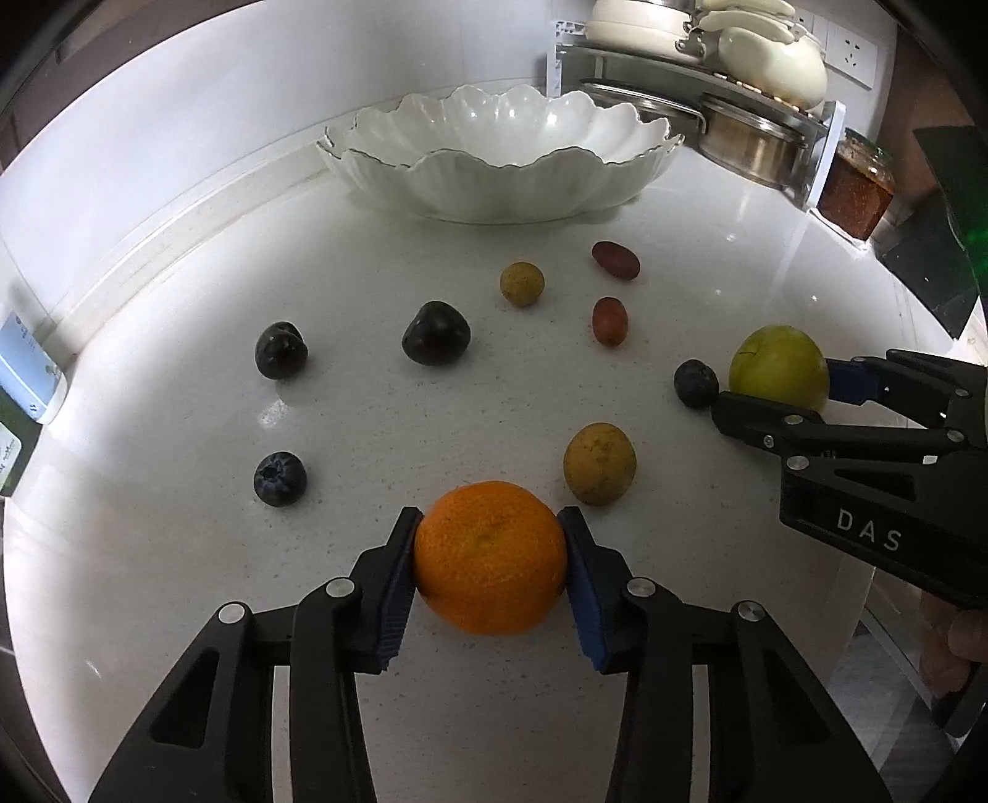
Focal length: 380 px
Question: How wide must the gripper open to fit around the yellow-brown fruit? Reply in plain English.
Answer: I'd say 26 mm.

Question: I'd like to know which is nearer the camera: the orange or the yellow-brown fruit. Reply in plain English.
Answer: That would be the orange.

